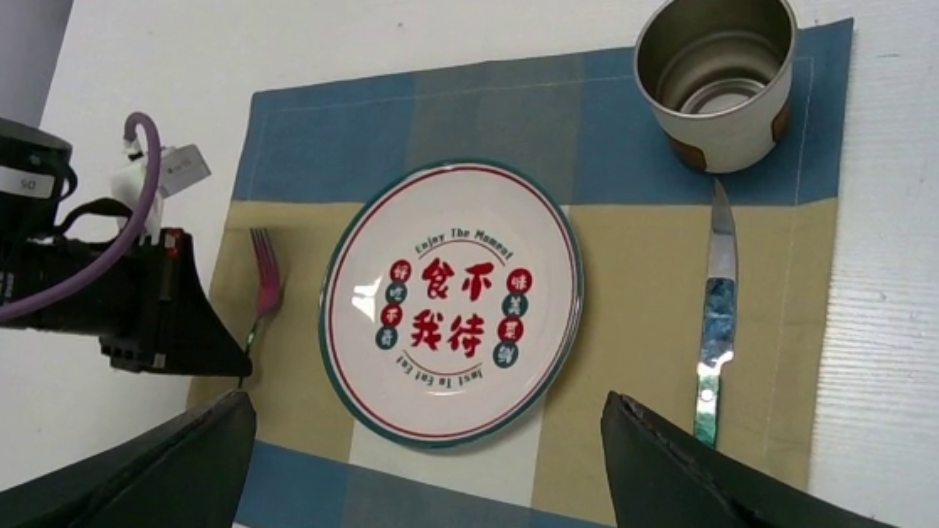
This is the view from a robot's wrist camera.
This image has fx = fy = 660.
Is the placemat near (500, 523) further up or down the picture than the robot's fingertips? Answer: Down
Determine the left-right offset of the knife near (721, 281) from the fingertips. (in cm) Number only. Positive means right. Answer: 16.0
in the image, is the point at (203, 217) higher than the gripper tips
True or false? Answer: True
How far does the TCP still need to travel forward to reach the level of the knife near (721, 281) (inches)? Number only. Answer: 7.3
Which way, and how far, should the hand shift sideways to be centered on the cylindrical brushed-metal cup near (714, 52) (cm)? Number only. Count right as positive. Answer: 15.6
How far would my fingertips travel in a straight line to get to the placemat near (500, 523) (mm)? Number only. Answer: 285
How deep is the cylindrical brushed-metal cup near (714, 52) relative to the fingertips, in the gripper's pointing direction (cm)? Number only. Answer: 28.7
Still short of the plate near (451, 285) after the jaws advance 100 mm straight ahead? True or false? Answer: True
